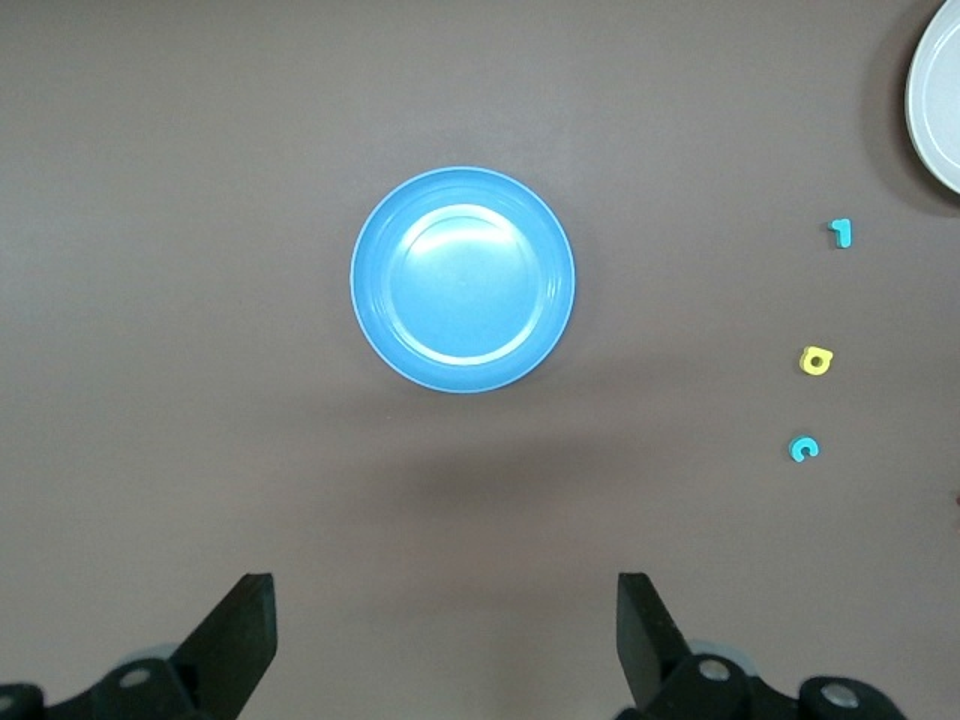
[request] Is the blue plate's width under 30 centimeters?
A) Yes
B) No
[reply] A) Yes
